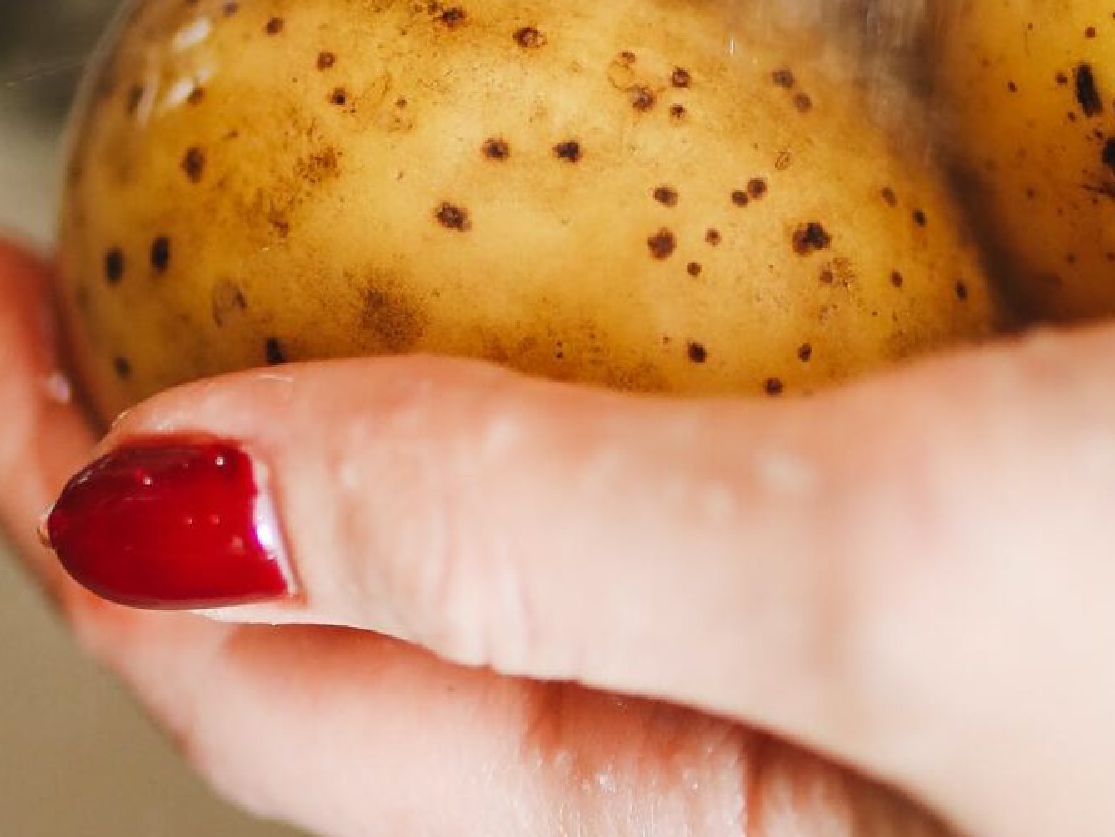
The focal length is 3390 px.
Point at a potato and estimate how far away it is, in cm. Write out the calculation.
Pixel: (489, 157)
Opposite edges: (79, 105), (965, 215)
Apparent size = √((965 − 79)² + (215 − 105)²) = 893 px
True size ≈ 6.8 cm
Distance = focal length × true size / apparent size = 3390 × 6.8 / 893 = 25.8 cm
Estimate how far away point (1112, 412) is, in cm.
21.1
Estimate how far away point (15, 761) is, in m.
0.37
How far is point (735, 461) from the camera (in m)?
0.21
